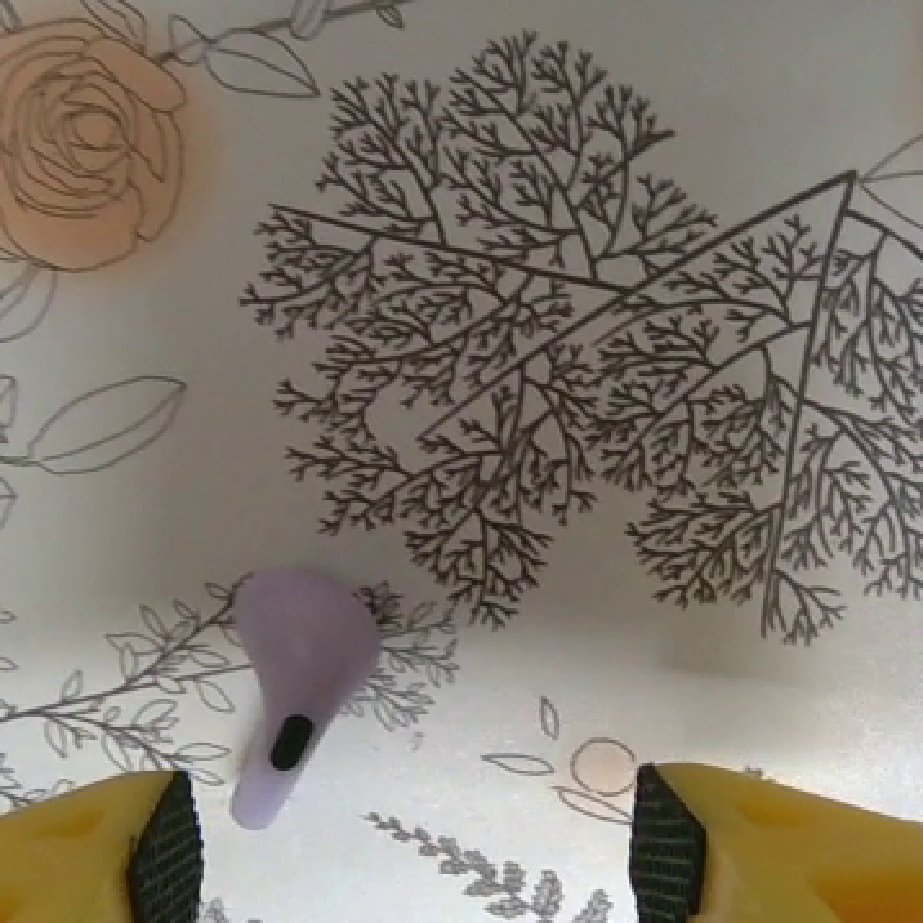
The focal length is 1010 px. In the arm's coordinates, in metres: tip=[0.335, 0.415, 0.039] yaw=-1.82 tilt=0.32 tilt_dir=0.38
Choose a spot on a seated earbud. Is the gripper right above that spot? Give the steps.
Seated earbud: pixel (308, 635)
Spot straight below the gripper: (450, 709)
Error right in the picture: about -0.016 m
Error up in the picture: about 0.009 m
Picture right, in the arm's axes = (cos(yaw), sin(yaw)) = (cos(-1.82), sin(-1.82)) = (-0.247, -0.969)
Picture up, in the arm's axes = (-sin(yaw), cos(yaw)) = (0.969, -0.247)
Move = error right * picture right + error up * picture up = -0.016 * (-0.247, -0.969) + 0.009 * (0.969, -0.247) = (0.013, 0.013) m
Target = tip + move = (0.335, 0.415) + (0.013, 0.013) = (0.348, 0.428) m
Distance to move = sqrt(0.013^2 + 0.013^2) = 0.018 m
Lined up (within 0.02 m)? 0.018 < 0.02, so yes
